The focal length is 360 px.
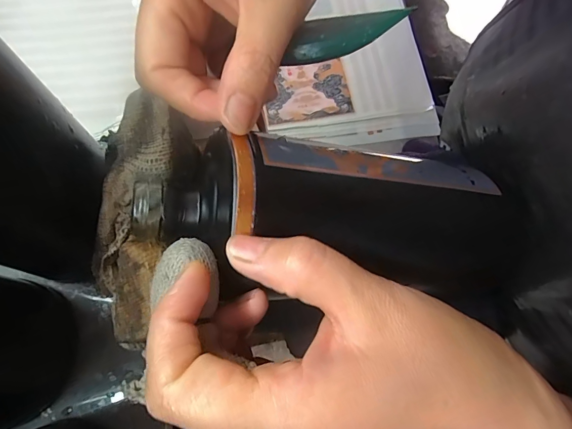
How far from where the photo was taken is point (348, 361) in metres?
0.11

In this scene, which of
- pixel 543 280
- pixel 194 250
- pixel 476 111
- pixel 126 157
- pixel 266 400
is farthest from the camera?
pixel 476 111

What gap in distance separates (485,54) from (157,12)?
0.718 ft

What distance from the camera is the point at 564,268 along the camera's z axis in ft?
0.55

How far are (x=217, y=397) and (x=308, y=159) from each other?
0.10 metres

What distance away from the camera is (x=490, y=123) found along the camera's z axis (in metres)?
0.22

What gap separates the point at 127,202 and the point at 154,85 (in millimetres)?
56

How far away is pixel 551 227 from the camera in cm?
17.5

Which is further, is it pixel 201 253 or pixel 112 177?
pixel 112 177

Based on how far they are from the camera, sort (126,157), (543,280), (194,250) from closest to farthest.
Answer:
(194,250) → (126,157) → (543,280)

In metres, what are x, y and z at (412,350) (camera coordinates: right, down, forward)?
(0.041, 0.044, 0.116)

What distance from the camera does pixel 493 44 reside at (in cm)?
24.3

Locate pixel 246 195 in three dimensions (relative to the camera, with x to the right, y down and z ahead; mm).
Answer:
(-15, -7, 136)

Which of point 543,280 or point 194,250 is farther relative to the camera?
point 543,280

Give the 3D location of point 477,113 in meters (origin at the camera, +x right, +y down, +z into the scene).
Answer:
(0.123, -0.065, 0.232)

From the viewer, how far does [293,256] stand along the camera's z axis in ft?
0.40

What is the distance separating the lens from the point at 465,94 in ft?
0.83

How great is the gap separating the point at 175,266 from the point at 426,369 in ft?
0.30

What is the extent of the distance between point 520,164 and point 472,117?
0.06 meters

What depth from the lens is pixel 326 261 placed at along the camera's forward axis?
0.12 m

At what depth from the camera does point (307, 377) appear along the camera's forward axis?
0.11 m

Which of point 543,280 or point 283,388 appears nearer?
point 283,388

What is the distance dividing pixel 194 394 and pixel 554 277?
0.568ft
